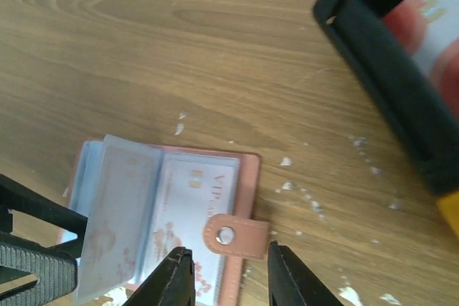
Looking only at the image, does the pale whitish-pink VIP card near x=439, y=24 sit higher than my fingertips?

yes

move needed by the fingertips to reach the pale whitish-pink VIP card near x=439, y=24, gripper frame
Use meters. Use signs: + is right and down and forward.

[0.110, -0.060, 0.108]

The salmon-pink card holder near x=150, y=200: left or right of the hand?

left

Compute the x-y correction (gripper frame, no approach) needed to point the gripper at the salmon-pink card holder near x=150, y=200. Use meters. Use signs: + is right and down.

[-0.055, 0.055]

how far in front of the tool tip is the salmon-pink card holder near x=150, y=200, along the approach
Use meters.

0.115

